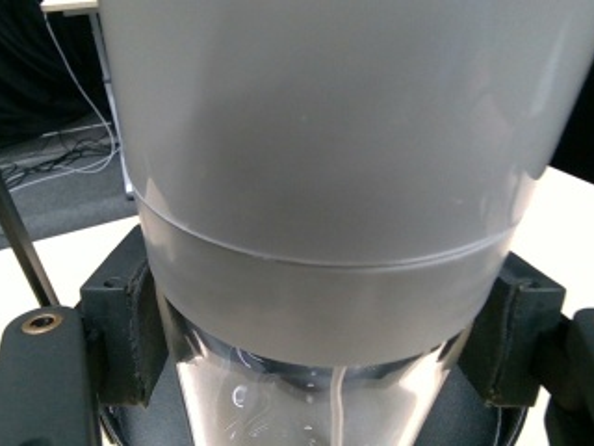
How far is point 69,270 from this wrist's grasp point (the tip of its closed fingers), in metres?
0.297

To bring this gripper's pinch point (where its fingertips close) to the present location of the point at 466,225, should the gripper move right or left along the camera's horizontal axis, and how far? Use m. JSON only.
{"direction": "right", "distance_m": 0.021}

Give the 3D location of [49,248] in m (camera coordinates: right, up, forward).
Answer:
(-0.231, -0.023, 0.359)

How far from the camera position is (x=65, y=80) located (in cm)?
182.4

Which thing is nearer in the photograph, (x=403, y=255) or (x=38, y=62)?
(x=403, y=255)

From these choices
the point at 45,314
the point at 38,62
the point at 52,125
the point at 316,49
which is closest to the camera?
the point at 316,49

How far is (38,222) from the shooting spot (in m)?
1.487

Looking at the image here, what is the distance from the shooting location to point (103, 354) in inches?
2.79

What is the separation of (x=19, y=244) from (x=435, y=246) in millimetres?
150

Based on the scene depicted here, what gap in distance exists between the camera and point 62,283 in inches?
12.62

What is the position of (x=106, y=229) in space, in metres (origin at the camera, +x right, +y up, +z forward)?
(-0.187, -0.006, 0.383)

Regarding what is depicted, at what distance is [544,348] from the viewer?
0.076 m

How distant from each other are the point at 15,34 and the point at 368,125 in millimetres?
2171

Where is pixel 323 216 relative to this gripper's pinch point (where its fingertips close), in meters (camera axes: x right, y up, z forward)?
(0.002, 0.008, -0.065)

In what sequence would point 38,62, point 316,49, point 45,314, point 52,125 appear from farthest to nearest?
1. point 52,125
2. point 38,62
3. point 45,314
4. point 316,49

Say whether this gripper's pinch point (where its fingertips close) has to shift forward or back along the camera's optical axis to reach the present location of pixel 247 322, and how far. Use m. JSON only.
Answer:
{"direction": "back", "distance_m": 0.054}

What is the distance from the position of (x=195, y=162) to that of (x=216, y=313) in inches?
0.98

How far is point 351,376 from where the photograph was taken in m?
0.066

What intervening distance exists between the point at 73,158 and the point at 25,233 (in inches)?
81.43

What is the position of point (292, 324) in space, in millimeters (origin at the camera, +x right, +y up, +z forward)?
(-1, -15, 58)

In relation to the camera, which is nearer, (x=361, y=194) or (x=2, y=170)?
(x=361, y=194)

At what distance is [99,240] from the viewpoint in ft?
1.210

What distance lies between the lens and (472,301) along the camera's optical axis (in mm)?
66

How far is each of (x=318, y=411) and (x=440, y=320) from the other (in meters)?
0.026

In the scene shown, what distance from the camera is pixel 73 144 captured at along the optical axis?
6.516ft

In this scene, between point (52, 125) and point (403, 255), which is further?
point (52, 125)

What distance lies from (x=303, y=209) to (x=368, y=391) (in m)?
0.038
